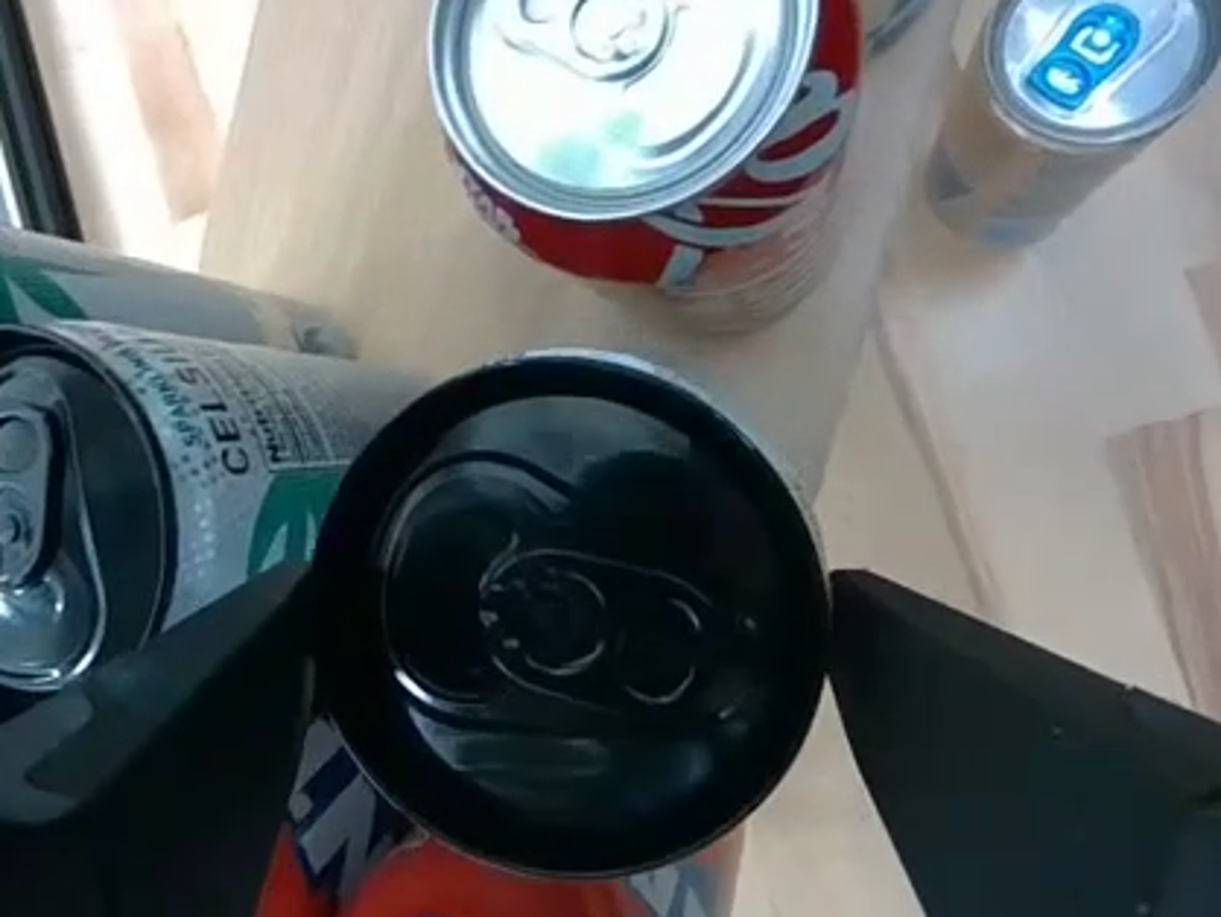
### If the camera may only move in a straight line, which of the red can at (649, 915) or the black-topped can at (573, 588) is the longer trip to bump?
The red can.

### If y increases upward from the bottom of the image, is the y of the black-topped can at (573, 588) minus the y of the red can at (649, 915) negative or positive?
Positive.

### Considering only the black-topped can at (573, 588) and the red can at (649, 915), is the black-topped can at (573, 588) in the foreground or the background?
The foreground.

